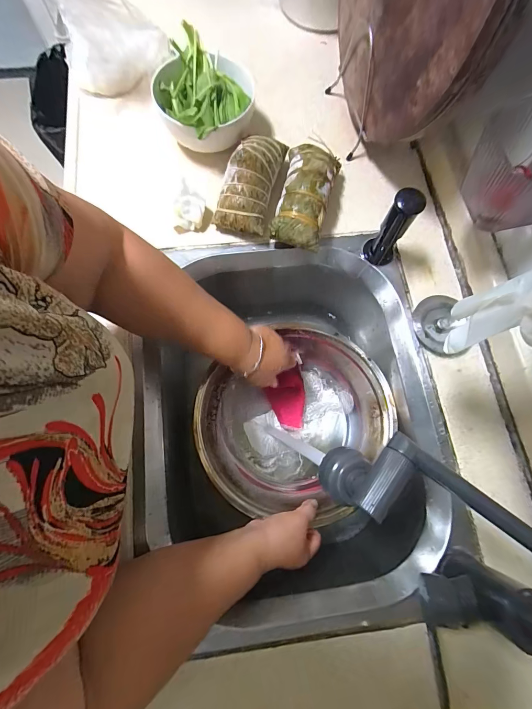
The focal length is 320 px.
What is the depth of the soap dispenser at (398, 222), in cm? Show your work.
Edges: (417, 189), (369, 263)
Physical span ~ 12.3 cm
Span in pixels = sqrt((417 - 369)**2 + (263 - 189)**2) = 88 px
Distance = focal length * physical span / span in pixels = 320 * 12.3 / 88 = 44.7 cm
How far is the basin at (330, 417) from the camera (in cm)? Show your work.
Edges: (193, 426), (397, 426)
Physical span ~ 33.2 cm
Span in pixels = 397 - 193 = 204 px
Distance = focal length * physical span / span in pixels = 320 * 33.2 / 204 = 52.1 cm
